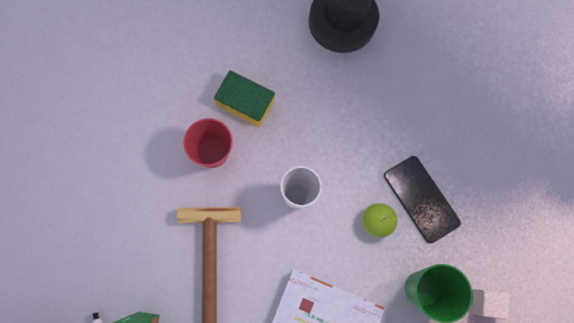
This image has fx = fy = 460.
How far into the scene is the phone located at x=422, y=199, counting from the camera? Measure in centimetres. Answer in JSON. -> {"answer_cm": 83.8}
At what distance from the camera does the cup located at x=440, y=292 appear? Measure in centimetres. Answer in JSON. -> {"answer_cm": 80.4}
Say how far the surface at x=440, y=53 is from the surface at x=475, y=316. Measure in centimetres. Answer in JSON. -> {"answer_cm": 48.4}
